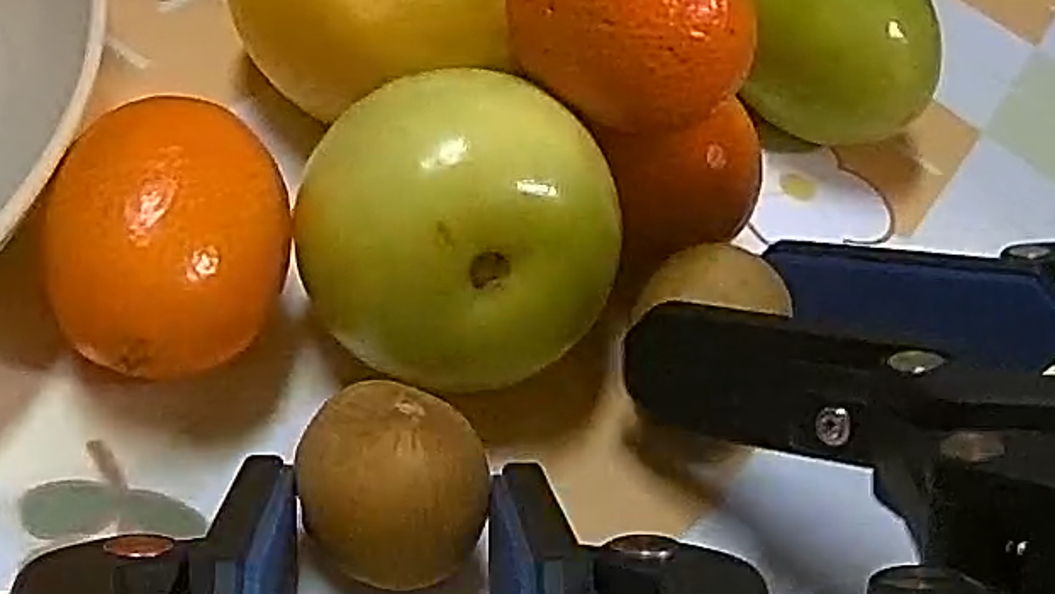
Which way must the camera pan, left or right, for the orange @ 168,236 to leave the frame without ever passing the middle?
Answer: right
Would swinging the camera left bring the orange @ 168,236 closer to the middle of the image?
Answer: yes
